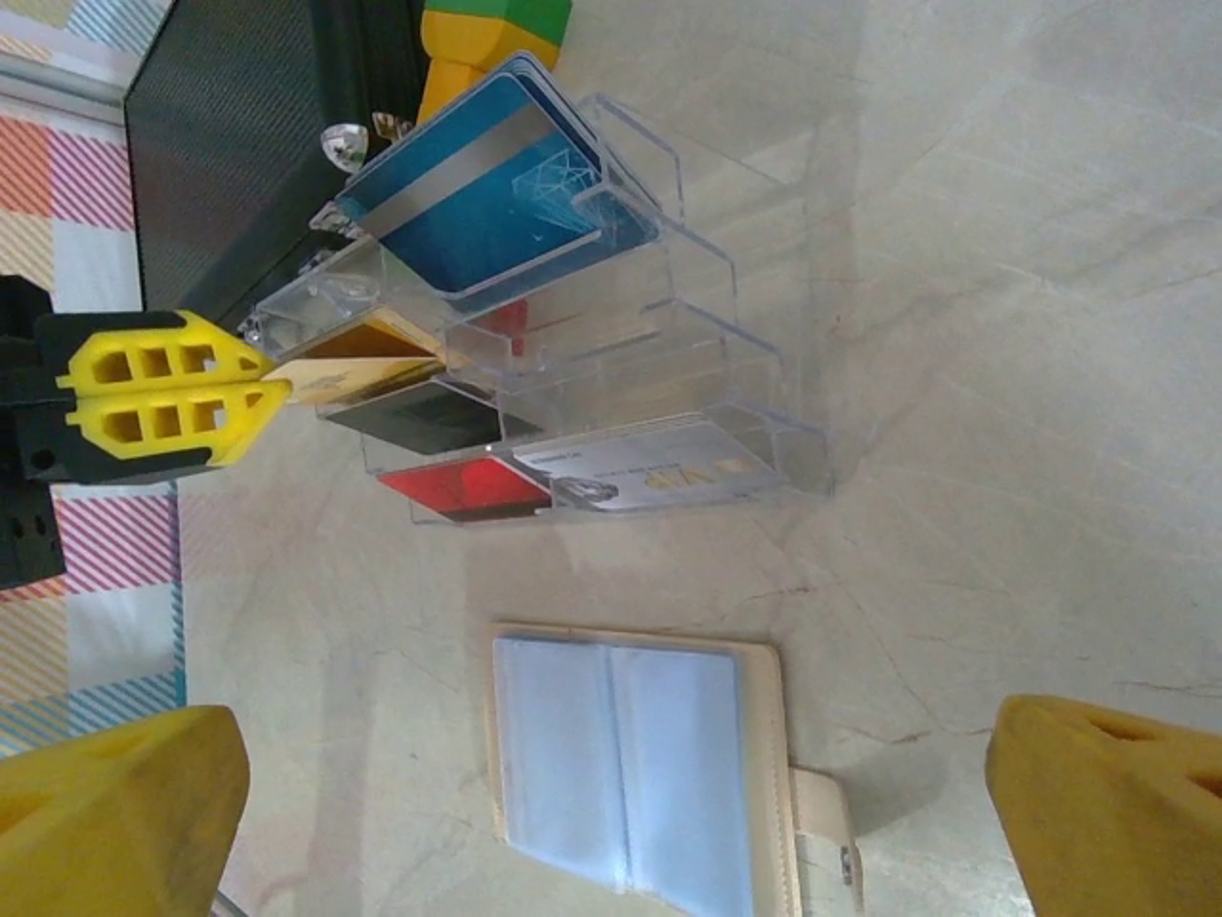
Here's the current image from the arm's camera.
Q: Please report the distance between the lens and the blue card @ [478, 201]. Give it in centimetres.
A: 20.6cm
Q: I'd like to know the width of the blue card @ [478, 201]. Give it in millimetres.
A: 54mm
